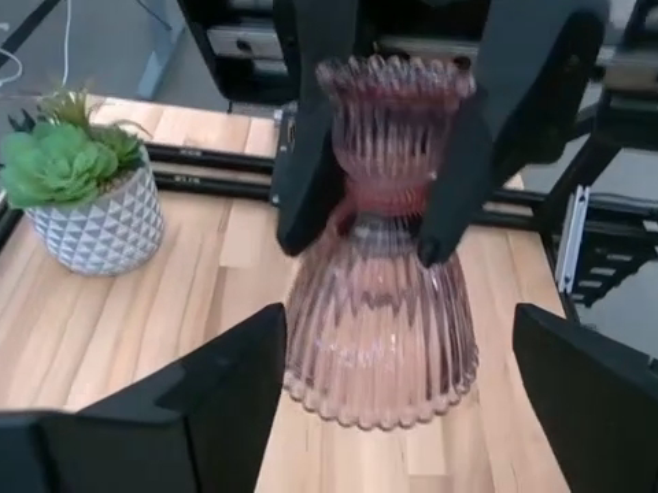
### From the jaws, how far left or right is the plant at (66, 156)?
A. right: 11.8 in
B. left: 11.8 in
B

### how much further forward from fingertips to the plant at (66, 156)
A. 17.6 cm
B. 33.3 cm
B

